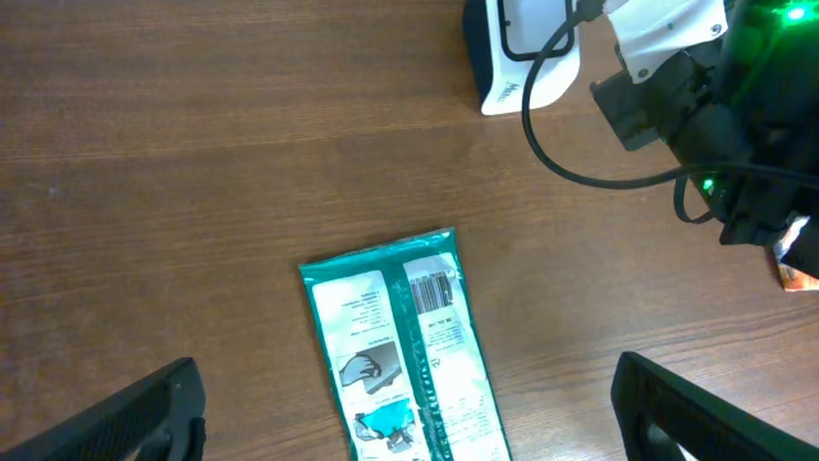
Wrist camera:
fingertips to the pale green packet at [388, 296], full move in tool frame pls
left 0.020 m, down 0.137 m, forward 0.228 m
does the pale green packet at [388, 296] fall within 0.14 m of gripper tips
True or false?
false
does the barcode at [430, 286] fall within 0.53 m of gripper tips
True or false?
true
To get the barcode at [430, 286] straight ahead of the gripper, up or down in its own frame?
down
